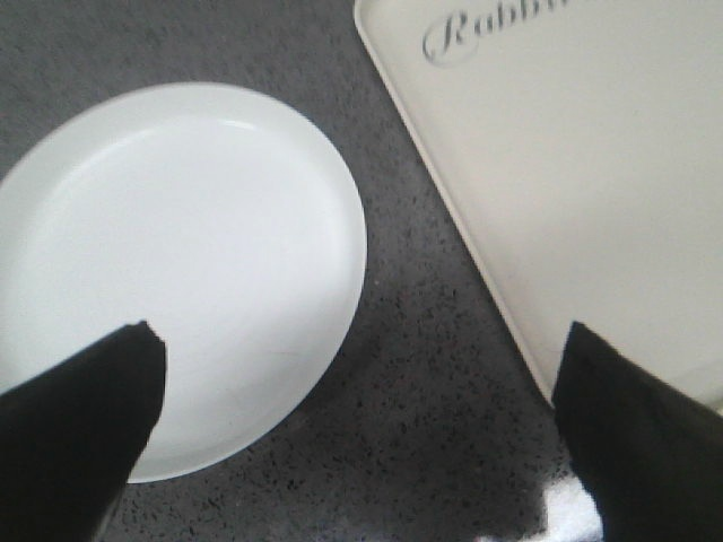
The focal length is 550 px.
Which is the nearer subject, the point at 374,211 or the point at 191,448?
the point at 191,448

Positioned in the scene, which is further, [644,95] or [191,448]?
[644,95]

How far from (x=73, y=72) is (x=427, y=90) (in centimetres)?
20.4

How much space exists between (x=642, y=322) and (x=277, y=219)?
16.6cm

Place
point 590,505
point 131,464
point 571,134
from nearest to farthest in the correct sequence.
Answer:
point 131,464
point 590,505
point 571,134

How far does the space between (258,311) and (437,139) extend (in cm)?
11.9

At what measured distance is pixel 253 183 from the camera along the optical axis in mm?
275

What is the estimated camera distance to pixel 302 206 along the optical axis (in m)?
0.27

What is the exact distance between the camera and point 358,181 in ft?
0.89

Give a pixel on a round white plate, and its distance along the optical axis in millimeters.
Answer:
(170, 282), 262 millimeters

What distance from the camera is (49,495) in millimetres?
73

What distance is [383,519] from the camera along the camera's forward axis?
0.706ft

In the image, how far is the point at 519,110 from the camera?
0.890ft

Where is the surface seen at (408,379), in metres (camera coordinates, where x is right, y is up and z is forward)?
(0.019, -0.056, 0.233)

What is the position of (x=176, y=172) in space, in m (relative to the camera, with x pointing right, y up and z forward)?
(-0.095, 0.038, 0.284)

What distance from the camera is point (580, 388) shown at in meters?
0.09

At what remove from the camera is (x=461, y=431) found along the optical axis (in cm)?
22.4

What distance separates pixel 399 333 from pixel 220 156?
12.9 centimetres
